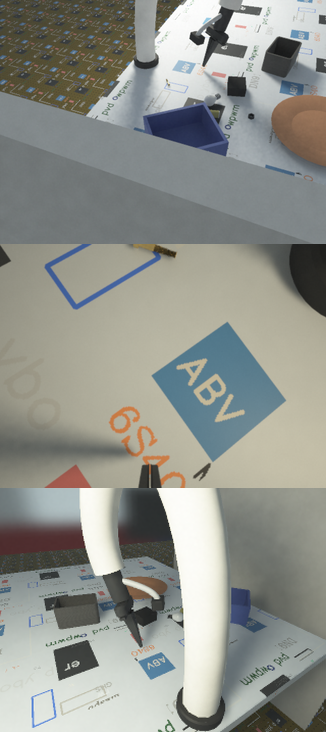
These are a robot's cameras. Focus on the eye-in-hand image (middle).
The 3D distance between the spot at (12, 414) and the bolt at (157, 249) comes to 14.2 centimetres.
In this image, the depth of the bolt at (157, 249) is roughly 12.9 centimetres.
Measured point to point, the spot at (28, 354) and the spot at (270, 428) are 16.5 centimetres apart.
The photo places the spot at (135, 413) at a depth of 11.8 centimetres.
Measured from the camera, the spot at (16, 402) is 10.7 centimetres away.
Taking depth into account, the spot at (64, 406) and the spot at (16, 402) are 2.8 centimetres apart.
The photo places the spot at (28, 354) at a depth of 11.2 centimetres.
